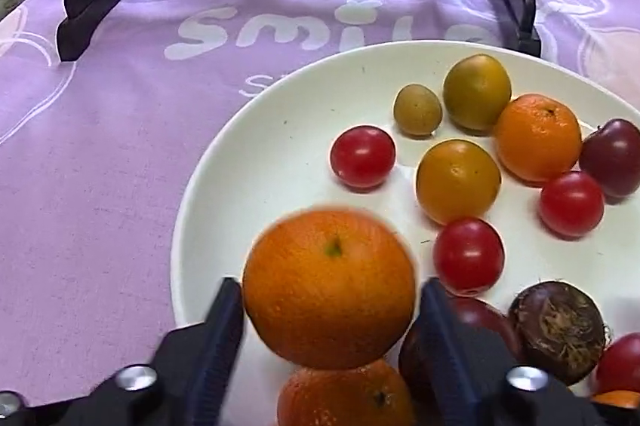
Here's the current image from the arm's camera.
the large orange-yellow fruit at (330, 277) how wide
1.6 inches.
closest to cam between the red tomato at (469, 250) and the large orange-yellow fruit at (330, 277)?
The large orange-yellow fruit.
